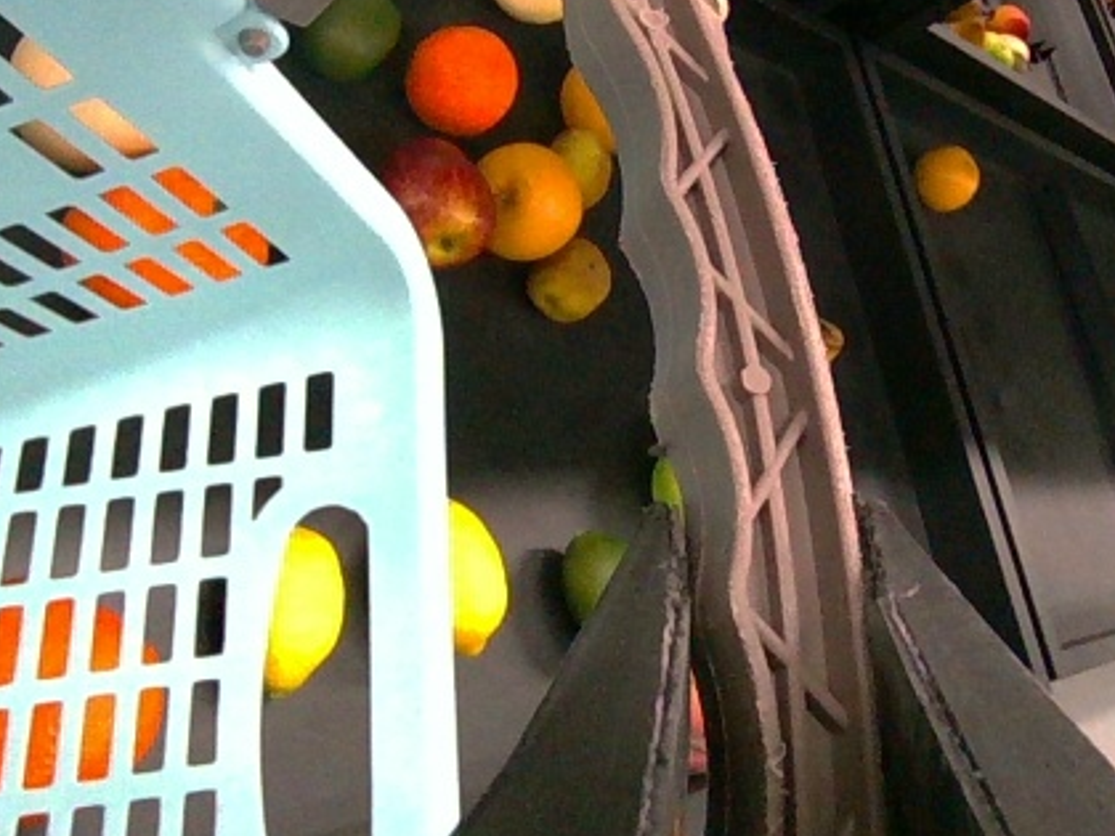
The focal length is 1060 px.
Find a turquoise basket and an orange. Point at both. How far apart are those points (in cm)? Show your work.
Turquoise basket: pixel (131, 335), depth ≈ 29.6 cm
Orange: pixel (463, 72), depth ≈ 71.7 cm
Difference across the image ≈ 16.8 cm
Depth difference = 71.7 - 29.6 = 42.1 cm
Total distance = √(difference across the image² + depth difference²) = √(16.8² + 42.1²) = 45.3 cm
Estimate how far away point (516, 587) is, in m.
0.65
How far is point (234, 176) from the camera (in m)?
0.26
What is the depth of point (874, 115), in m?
1.14
